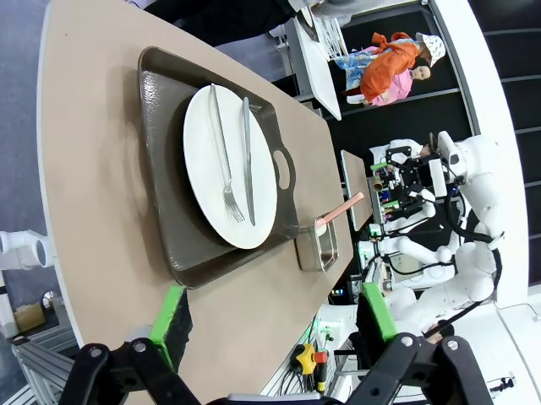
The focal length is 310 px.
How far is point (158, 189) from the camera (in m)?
0.331
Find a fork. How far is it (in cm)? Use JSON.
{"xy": [231, 199], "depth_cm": 44.6}
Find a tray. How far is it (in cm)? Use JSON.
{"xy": [156, 126], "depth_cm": 34.1}
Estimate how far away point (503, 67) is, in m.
3.052
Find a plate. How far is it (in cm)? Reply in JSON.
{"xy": [199, 169], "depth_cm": 38.2}
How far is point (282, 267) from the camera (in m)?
0.608
